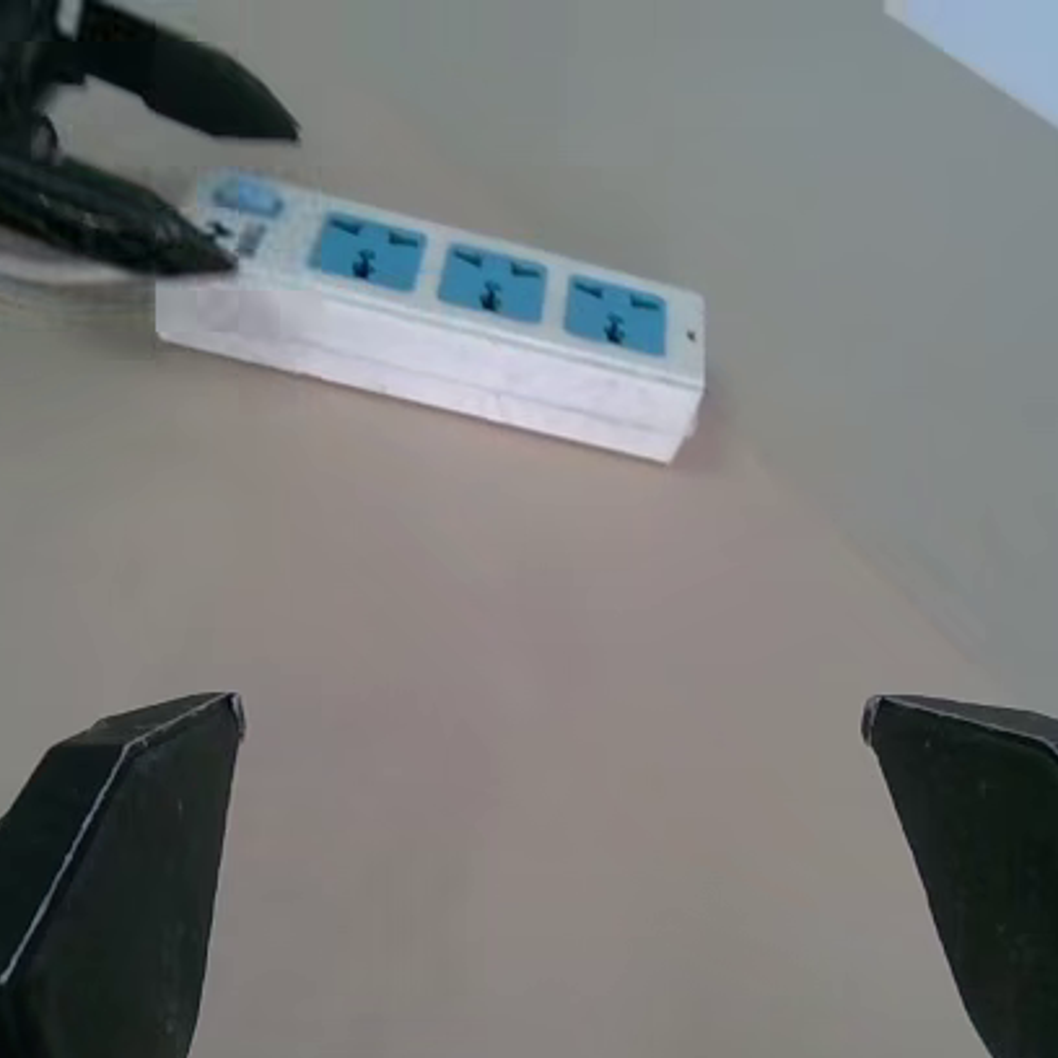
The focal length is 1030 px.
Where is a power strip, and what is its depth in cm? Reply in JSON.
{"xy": [359, 296], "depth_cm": 31.7}
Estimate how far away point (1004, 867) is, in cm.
8.0
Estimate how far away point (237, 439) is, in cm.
31.1
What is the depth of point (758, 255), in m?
0.448
